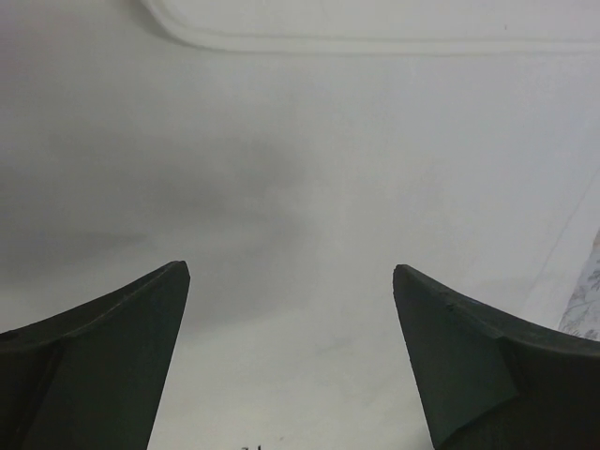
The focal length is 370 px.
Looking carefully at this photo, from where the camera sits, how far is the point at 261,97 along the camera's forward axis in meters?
0.172

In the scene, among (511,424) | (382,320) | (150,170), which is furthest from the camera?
(382,320)

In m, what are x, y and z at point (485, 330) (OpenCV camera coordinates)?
(0.043, 0.023, 0.082)

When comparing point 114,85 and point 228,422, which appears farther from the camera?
point 228,422

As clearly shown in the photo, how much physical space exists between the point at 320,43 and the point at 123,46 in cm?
8.8

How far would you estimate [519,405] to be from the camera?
2.63 inches

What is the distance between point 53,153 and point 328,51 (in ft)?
0.427

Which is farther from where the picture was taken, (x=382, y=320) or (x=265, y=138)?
(x=382, y=320)

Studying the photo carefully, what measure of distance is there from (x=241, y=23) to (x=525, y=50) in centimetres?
18.6

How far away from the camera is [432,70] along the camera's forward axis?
20.6 centimetres

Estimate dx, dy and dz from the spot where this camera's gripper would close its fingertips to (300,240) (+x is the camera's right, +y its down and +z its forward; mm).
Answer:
(6, -11, 56)

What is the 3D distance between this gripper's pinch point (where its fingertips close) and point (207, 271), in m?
0.058

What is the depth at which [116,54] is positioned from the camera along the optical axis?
0.143 m

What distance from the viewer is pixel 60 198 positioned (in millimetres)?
151

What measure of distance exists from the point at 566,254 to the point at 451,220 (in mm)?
162

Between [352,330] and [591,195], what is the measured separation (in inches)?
9.83

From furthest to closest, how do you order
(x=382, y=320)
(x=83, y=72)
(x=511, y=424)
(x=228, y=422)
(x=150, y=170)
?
(x=382, y=320) → (x=228, y=422) → (x=150, y=170) → (x=83, y=72) → (x=511, y=424)

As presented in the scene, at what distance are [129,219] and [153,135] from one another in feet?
0.129

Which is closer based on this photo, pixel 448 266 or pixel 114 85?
pixel 114 85

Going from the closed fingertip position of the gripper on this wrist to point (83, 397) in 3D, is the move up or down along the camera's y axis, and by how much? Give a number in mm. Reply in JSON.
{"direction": "down", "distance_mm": 18}

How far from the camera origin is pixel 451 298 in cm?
10.5

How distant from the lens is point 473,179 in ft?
0.811

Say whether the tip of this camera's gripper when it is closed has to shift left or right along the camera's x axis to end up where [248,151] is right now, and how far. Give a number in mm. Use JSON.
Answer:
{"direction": "left", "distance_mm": 20}

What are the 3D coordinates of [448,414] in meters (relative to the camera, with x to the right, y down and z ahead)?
(0.042, 0.050, 0.098)

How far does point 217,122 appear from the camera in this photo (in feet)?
0.550

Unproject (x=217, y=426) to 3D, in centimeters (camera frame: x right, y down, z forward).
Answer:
(-4.7, 12.2, 22.5)

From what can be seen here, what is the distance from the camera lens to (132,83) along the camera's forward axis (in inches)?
5.85
